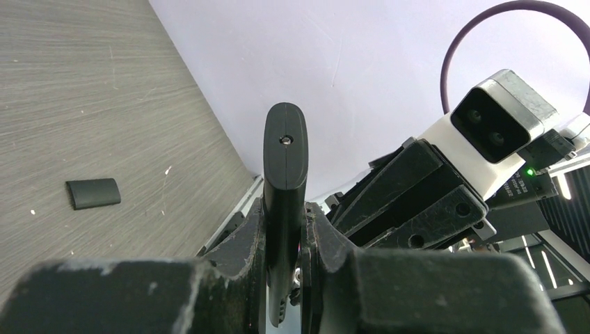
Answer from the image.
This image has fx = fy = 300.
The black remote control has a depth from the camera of 95 millimetres.
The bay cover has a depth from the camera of 400 millimetres.
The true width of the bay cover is 39 millimetres.
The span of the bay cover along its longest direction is 61 millimetres.
